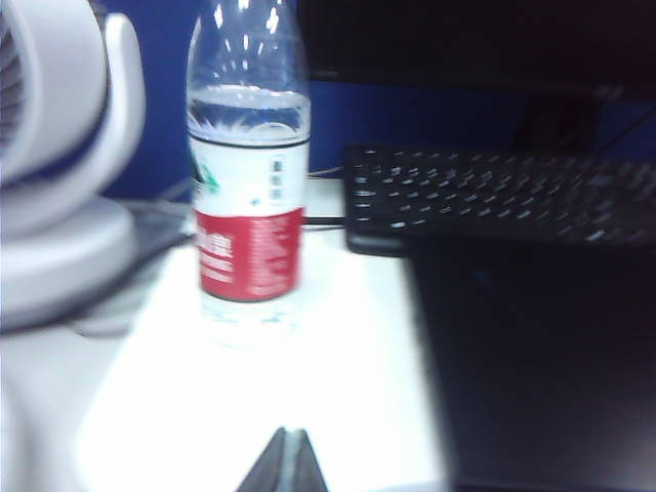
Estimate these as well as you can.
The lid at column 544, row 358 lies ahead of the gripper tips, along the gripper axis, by 14.6 cm.
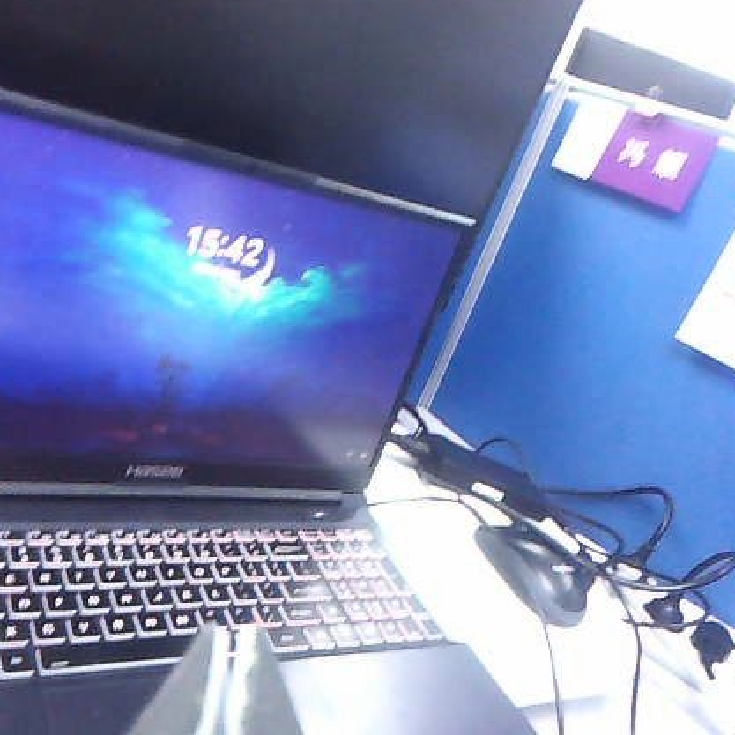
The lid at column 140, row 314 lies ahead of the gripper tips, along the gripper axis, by 35.3 cm.
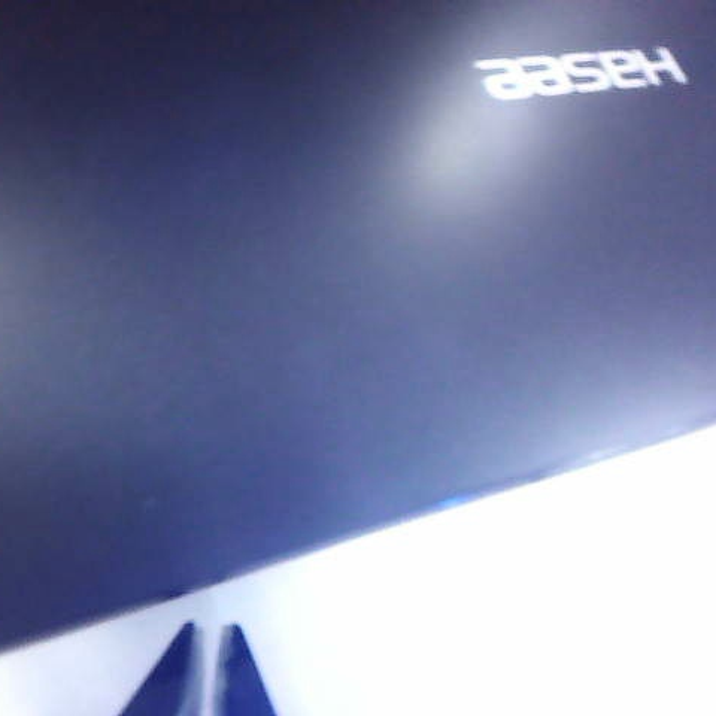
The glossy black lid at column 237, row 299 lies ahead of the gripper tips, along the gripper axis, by 3.2 cm.
